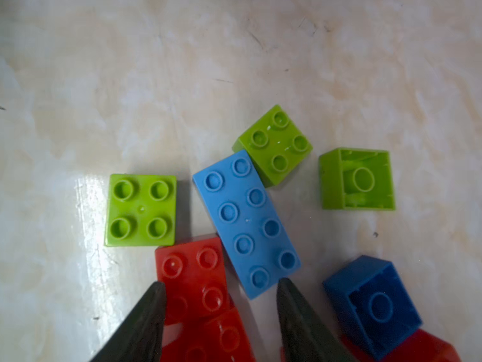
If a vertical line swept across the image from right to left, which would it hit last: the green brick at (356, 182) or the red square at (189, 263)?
the red square

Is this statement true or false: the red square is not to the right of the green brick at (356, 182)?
true

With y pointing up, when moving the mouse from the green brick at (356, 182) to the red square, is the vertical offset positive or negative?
negative

